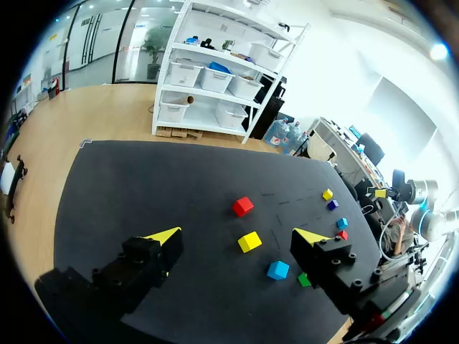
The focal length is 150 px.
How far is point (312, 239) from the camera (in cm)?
8.2
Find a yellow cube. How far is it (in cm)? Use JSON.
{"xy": [249, 241], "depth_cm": 26.6}
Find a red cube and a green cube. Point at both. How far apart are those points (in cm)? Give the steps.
Red cube: pixel (242, 206), depth ≈ 31.7 cm
Green cube: pixel (303, 279), depth ≈ 25.6 cm
Gap across the image ≈ 22.0 cm
Depth gap = 31.7 − 25.6 = 6.1 cm
Straight-line distance = √(gap across the image² + depth gap²) = √(22.0² + 6.1²) = 22.8 cm
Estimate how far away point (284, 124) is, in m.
2.018
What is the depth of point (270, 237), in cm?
32.3
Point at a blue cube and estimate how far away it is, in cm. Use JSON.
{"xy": [277, 270], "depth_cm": 24.2}
